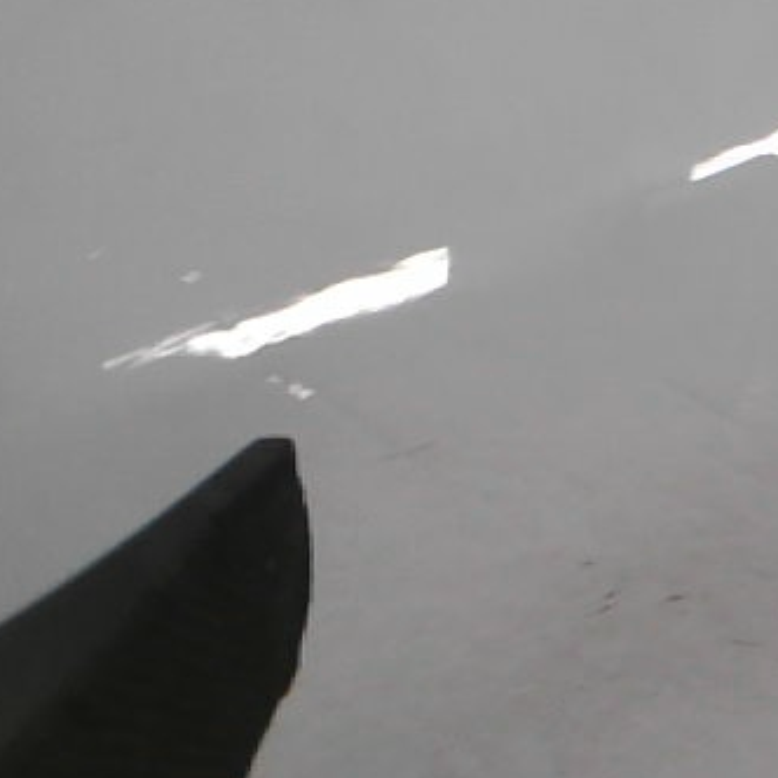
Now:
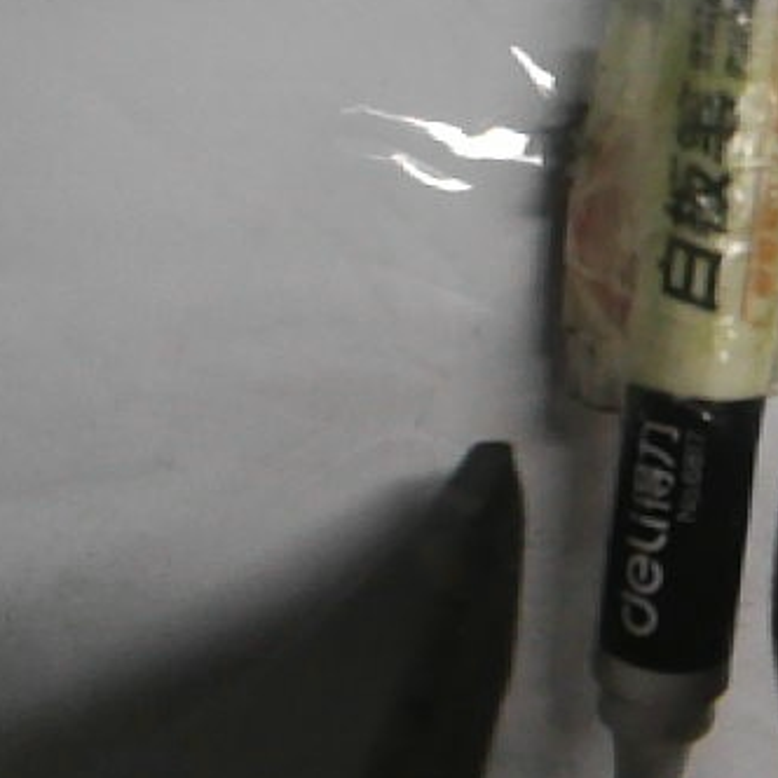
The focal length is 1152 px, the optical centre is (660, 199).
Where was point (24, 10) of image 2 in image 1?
[53, 528]
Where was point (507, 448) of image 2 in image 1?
on the gripper
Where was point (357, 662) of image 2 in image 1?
on the gripper
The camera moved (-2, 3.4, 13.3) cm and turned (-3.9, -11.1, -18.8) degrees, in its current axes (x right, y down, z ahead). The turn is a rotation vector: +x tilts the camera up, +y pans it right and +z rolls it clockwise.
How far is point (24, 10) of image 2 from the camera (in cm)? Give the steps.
Match in image 1: (53, 528)
Lens distortion: too large to triangulate
Depth by eye ≈ 11.9 cm
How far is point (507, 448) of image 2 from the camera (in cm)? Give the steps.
Match in image 1: it moves with the camera, so can't triangulate
Depth by eye ≈ 10.7 cm
